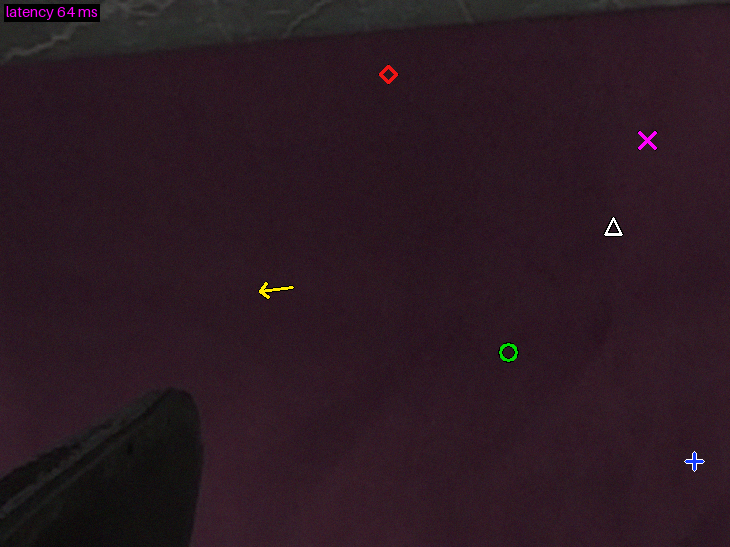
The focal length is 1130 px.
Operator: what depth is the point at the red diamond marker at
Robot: 18.2 cm
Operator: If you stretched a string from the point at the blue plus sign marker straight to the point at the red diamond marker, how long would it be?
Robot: 8.8 cm
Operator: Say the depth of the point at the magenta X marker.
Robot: 18.6 cm
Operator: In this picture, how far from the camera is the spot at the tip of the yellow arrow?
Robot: 18.9 cm
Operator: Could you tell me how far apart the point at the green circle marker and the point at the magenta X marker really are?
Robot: 4.3 cm
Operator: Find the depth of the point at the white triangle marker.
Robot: 18.9 cm
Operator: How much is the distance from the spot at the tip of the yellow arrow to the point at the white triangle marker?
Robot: 6.0 cm
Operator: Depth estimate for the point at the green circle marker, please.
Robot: 19.3 cm
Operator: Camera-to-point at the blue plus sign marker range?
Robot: 19.9 cm
